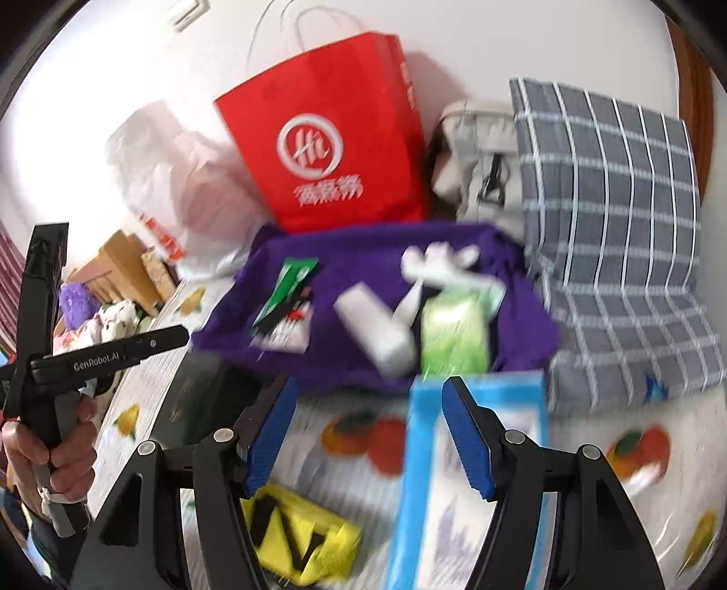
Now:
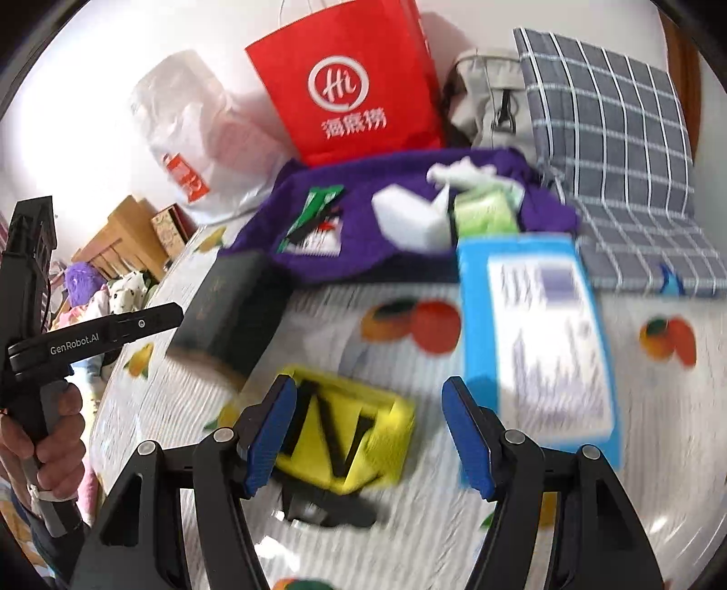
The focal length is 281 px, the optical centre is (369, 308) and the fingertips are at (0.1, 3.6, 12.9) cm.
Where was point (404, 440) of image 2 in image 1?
[350, 554]
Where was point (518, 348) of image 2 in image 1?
[448, 515]
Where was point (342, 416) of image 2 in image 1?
[299, 527]
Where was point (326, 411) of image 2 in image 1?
[286, 521]
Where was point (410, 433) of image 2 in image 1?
[356, 549]
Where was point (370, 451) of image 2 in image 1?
[320, 560]
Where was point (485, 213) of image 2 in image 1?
[453, 332]
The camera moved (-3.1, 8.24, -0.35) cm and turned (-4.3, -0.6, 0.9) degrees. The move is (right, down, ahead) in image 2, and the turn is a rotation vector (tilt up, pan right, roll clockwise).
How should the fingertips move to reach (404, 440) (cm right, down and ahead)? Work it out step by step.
Match in image 1: (350, 554)
Lens distortion: too large to triangulate
Depth ≈ 15.6 cm
Right of the camera ≈ 2.1 cm
Down from the camera ≈ 8.0 cm
Offset = (right, down, depth) − fingertips = (2.1, 8.0, 15.6) − (0.1, 3.6, 12.9) = (2.0, 4.4, 2.7) cm
Would closing now pinch that exact spot? no
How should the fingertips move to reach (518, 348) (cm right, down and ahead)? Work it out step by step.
Match in image 1: (448, 515)
Lens distortion: too large to triangulate
Depth ≈ 13.0 cm
Right of the camera ≈ 7.8 cm
Down from the camera ≈ 2.0 cm
Offset = (right, down, depth) − fingertips = (7.8, 2.0, 13.0) − (0.1, 3.6, 12.9) = (7.7, -1.6, 0.1) cm
Would closing now pinch that exact spot? no
